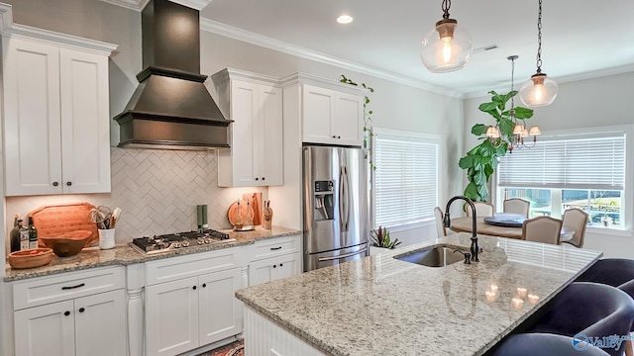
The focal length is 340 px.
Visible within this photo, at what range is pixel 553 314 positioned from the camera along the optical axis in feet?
6.05

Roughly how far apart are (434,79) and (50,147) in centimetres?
517

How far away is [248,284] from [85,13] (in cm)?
261

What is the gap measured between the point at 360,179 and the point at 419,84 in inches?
109

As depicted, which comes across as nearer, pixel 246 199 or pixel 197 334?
pixel 197 334

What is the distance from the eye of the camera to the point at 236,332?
117 inches

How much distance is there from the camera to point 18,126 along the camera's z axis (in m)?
2.26

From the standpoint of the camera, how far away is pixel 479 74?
532 cm

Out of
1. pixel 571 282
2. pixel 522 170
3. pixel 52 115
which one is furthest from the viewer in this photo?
pixel 522 170

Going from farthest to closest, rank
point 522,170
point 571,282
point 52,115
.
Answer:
point 522,170 > point 52,115 > point 571,282

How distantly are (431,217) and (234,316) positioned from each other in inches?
162

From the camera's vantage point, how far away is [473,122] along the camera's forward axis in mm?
6539

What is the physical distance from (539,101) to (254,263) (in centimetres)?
271

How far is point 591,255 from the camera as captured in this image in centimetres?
233

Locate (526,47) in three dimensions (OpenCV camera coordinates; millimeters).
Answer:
(2525, -1570, 4156)

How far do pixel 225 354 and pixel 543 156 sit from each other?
220 inches

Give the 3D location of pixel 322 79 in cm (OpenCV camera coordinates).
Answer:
(6, -103, 361)

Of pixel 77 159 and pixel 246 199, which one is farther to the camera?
pixel 246 199

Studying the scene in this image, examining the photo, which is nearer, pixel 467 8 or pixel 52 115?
pixel 52 115

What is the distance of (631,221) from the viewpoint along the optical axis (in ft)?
15.8

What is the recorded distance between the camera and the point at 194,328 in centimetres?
274

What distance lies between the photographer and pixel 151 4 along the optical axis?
110 inches

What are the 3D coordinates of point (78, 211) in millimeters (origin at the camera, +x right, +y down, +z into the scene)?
(-1856, 259, 2688)
